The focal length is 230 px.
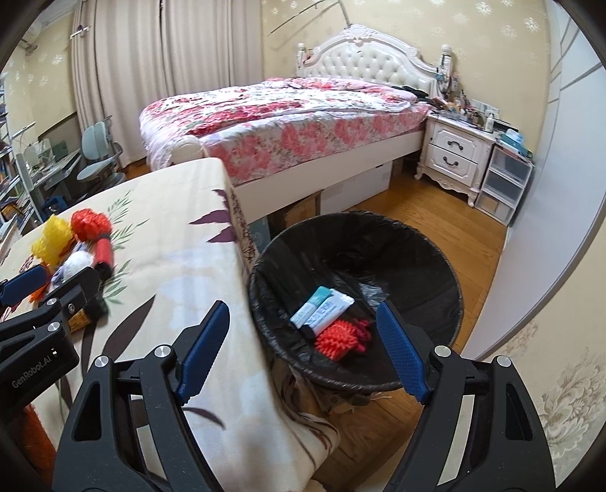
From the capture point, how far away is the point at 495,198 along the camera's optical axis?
50.23 inches

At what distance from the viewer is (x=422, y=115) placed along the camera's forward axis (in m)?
1.34

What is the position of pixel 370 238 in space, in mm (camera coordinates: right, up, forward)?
(115, 9, 393)

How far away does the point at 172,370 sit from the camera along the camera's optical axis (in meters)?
0.06

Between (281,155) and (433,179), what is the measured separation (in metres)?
1.50

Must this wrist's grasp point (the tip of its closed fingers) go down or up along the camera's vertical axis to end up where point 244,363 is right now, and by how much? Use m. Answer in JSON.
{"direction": "down", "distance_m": 0.050}

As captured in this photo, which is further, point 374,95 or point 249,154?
point 374,95

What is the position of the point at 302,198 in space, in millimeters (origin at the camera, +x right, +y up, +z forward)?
(-8, 208, 1051)

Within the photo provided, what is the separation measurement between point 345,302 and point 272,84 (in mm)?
2360

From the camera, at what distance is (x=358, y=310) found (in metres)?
0.36

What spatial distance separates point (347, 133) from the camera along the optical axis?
3.257ft

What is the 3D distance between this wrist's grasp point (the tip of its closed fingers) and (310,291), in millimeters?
240

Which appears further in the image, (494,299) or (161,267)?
(494,299)

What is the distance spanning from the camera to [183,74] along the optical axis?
202.1cm

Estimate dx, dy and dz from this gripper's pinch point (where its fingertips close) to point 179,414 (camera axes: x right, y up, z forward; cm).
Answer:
(-3.6, -1.1, -8.4)

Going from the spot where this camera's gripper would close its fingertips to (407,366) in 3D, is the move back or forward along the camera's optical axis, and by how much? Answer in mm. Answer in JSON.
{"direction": "back", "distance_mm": 57}

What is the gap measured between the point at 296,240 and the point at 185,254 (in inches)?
7.09

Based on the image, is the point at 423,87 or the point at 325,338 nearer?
the point at 325,338

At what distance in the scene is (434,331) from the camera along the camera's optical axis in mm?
249

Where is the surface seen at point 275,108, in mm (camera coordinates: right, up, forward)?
(-113, 535, 806)

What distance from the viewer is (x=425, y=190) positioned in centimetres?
159.7

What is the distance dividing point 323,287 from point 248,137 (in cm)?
57.4

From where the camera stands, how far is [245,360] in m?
0.15

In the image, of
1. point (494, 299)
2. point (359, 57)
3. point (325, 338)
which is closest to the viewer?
point (325, 338)

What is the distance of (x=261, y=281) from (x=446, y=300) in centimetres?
24.7

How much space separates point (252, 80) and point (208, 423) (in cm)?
360.2

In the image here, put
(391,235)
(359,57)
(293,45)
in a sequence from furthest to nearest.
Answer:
(293,45) → (359,57) → (391,235)
